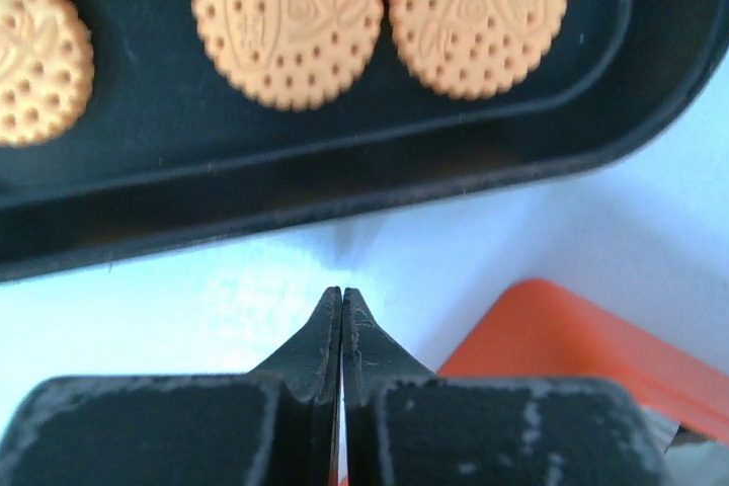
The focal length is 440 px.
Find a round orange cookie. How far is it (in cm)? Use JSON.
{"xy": [290, 48], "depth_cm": 11.0}
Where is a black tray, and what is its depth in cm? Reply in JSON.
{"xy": [182, 167], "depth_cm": 13.3}
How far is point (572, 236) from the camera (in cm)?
16.0
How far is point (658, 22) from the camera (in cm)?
12.4
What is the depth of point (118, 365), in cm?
16.7
